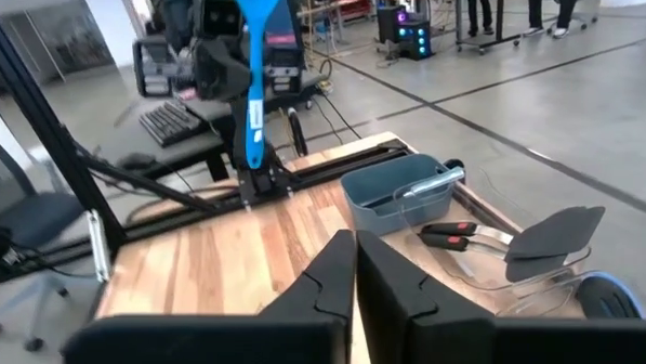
### Say the depth of point <517, 91>. (Unit: feet)
It's about 11.1 feet away.

### For this image, determine the depth of point <107, 50>. (Unit: feet)
It's roughly 17.2 feet from the lens.

### Tell me the distance from the camera to point <614, 309>. (Unit: feet)
1.2 feet.

### Which one is farther, camera-wise: point <393, 9> or point <439, 133>?
Point <393, 9> is farther.

### camera to point <633, 51> distance pls
(Unit: feet)
That's 11.9 feet.

### Find out if point <269, 39> is farther than 6 feet from the camera
No

